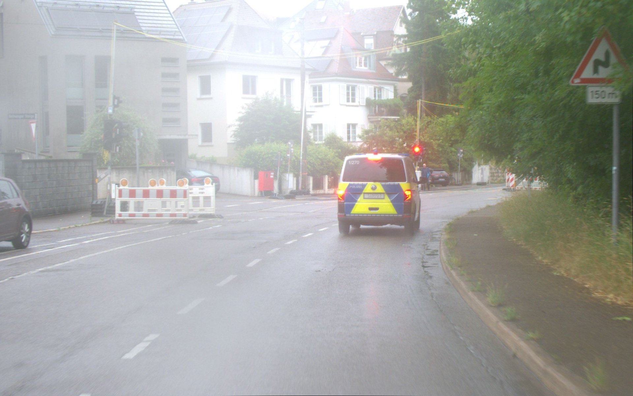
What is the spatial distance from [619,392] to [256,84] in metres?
66.9

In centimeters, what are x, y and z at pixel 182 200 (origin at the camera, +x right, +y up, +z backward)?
(-390, -19, -3342)

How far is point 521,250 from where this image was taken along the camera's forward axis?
20492mm

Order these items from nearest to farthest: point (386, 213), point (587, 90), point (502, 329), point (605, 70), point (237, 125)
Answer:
point (502, 329) → point (605, 70) → point (587, 90) → point (386, 213) → point (237, 125)

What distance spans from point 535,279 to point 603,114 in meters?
3.10

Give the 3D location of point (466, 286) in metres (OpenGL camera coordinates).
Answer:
(2.02, -1.21, -14.99)

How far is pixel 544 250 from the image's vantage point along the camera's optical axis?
19912 millimetres

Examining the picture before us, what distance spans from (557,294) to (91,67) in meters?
49.5

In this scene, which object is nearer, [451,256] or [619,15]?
[619,15]

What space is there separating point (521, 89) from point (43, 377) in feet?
39.7

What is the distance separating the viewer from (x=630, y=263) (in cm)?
1290

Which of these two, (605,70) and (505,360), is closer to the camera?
(505,360)

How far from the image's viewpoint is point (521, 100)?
18.6 m

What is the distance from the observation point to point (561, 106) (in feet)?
56.4

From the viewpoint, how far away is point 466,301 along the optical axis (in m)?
14.0

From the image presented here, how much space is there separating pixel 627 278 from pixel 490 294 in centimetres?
157

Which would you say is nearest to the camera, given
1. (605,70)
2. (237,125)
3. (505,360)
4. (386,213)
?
(505,360)

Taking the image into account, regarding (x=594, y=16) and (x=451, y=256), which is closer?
(x=594, y=16)

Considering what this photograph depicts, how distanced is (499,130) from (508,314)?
668 cm

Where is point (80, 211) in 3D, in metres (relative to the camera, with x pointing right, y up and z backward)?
(-7.46, -0.54, -36.00)

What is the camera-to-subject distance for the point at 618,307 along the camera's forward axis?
1190 cm

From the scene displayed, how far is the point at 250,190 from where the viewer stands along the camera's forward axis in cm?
5772

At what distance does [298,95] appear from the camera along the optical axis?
2945 inches
